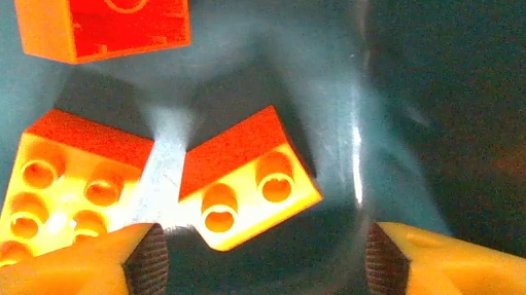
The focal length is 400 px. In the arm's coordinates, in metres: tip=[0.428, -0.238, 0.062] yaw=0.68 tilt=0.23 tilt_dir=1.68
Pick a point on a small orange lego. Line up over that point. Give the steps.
Small orange lego: pixel (247, 182)
Where the gripper would land: (261, 220)
Gap right in the picture ≈ -0.003 m
Gap up in the picture ≈ 0.010 m
Picture right, in the arm's axes = (cos(yaw), sin(yaw)) = (cos(0.68), sin(0.68)) = (0.778, 0.629)
Picture up, in the arm's axes = (-sin(yaw), cos(yaw)) = (-0.629, 0.778)
Move = gap right · picture right + gap up · picture up = -0.003 · (0.778, 0.629) + 0.010 · (-0.629, 0.778) = (-0.009, 0.006) m
Goal = tip + move = (0.428, -0.238) + (-0.009, 0.006) = (0.419, -0.232) m
Distance to move = √((-0.009)² + 0.006²) = 0.011 m
Already lined up (within 0.02 m)? 0.011 < 0.02, so yes
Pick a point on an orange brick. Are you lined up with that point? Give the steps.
Orange brick: pixel (77, 169)
Where the gripper would land: (261, 220)
Gap right in the picture ≈ -0.047 m
Gap up in the picture ≈ 0.014 m
Picture right, in the arm's axes = (cos(yaw), sin(yaw)) = (cos(0.68), sin(0.68)) = (0.778, 0.629)
Picture up, in the arm's axes = (-sin(yaw), cos(yaw)) = (-0.629, 0.778)
Move = gap right · picture right + gap up · picture up = -0.047 · (0.778, 0.629) + 0.014 · (-0.629, 0.778) = (-0.045, -0.019) m
Goal = tip + move = (0.428, -0.238) + (-0.045, -0.019) = (0.383, -0.257) m
Distance to move = √((-0.045)² + (-0.019)²) = 0.049 m
Lined up (within 0.02 m)? 0.049 ≥ 0.02, so no
